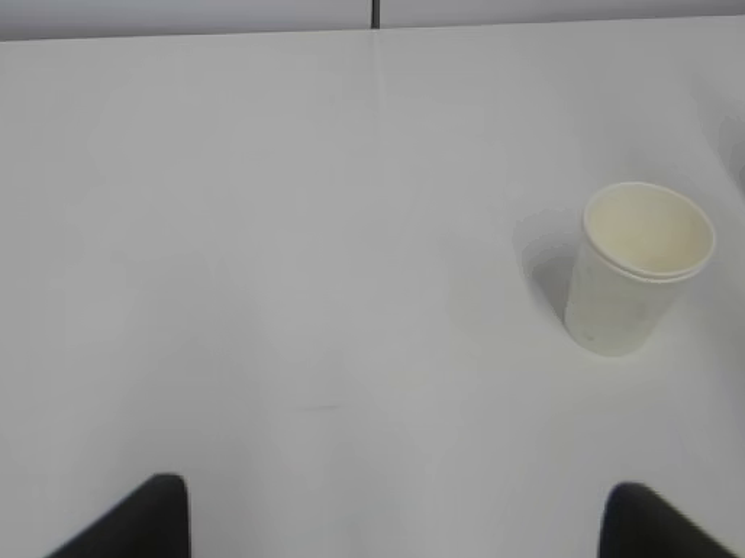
Depth reading at the cup? 15.8 inches
Need the cup's length. 3.9 inches
Does the cup fit in 4 inches of space side to side? Yes
